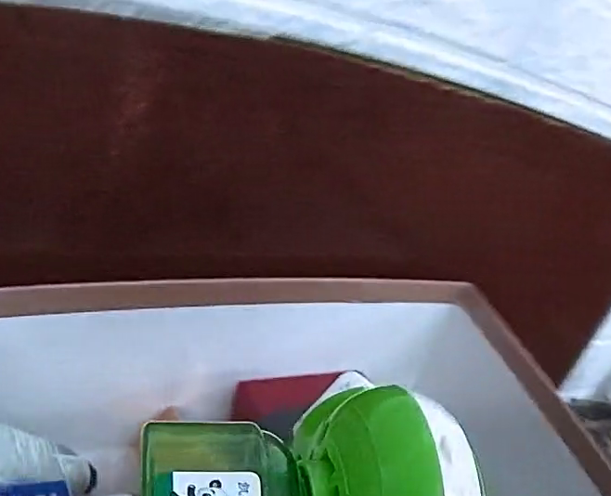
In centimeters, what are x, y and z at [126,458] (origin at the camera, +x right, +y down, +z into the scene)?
(-9.7, 11.1, 35.4)

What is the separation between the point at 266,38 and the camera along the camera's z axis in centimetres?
27.5

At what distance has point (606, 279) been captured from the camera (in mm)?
492

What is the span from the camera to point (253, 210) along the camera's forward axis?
12.62 inches

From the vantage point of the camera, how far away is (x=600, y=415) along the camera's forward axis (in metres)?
0.562

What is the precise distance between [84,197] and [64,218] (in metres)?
0.012

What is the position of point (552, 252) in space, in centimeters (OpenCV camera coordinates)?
(16.3, -0.1, 44.1)

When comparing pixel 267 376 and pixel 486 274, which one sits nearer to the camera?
pixel 267 376

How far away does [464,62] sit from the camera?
37.2 cm

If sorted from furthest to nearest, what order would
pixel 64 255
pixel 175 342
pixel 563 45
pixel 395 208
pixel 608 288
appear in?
pixel 608 288, pixel 563 45, pixel 395 208, pixel 175 342, pixel 64 255

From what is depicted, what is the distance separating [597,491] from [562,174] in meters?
0.189

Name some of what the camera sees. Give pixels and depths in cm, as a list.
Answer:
- open pinkish cardboard box [530, 380]: 35.9 cm
- dark brown board [103, 157]: 27.2 cm

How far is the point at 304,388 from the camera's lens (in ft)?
1.255

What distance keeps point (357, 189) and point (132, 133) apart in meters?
0.118

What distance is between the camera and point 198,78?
27.2 cm

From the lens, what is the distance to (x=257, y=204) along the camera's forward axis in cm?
32.0

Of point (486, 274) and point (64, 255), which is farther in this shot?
point (486, 274)
